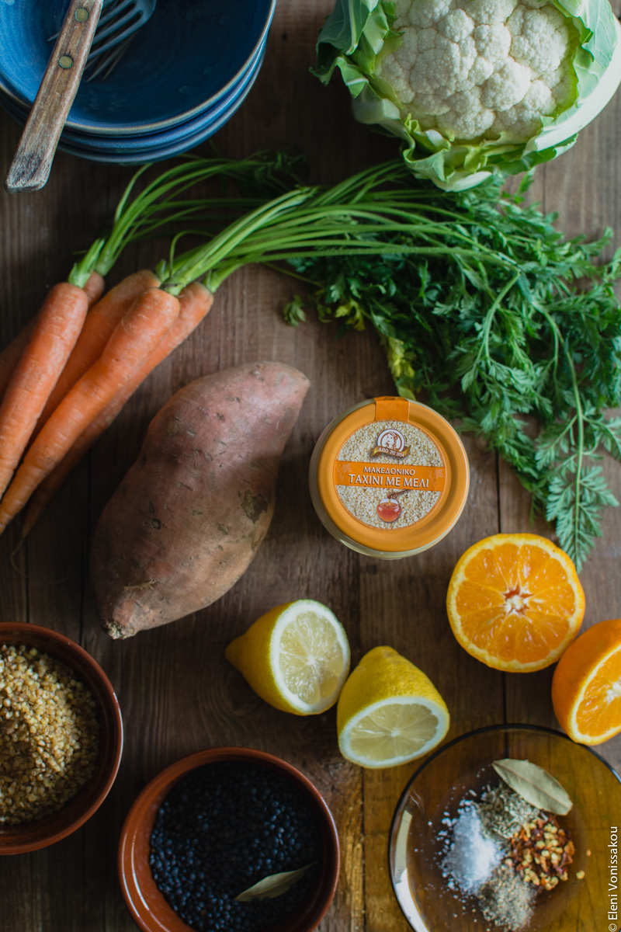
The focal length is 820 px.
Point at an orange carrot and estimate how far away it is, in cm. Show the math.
Position in the image: (94, 430)
Edges: (22, 535), (208, 290)
Size in the image = √((208 − 22)² + (535 − 290)²) = 308 px
Actual size ≈ 16.4 cm
Depth = focal length × actual size / size in the image = 820 × 16.4 / 308 = 43.7 cm
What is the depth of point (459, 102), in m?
0.39
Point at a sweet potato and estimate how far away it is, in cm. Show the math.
Position in the image: (195, 497)
Edges: (112, 637), (275, 363)
Size in the image = √((275 − 112)² + (637 − 363)²) = 319 px
Actual size ≈ 15.9 cm
Depth = focal length × actual size / size in the image = 820 × 15.9 / 319 = 40.9 cm
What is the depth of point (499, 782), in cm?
43.7
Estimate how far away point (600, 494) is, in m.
0.45
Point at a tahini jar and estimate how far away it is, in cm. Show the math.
Position in the image: (389, 477)
Edges: (369, 554), (410, 401)
Size in the image = √((410 − 369)² + (554 − 401)²) = 158 px
Actual size ≈ 7.7 cm
Depth = focal length × actual size / size in the image = 820 × 7.7 / 158 = 40.0 cm
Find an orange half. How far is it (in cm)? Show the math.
Position in the image: (515, 602)
Edges: (491, 537), (540, 669)
Size in the image = √((540 − 491)² + (669 − 537)²) = 141 px
Actual size ≈ 7.3 cm
Depth = focal length × actual size / size in the image = 820 × 7.3 / 141 = 42.5 cm
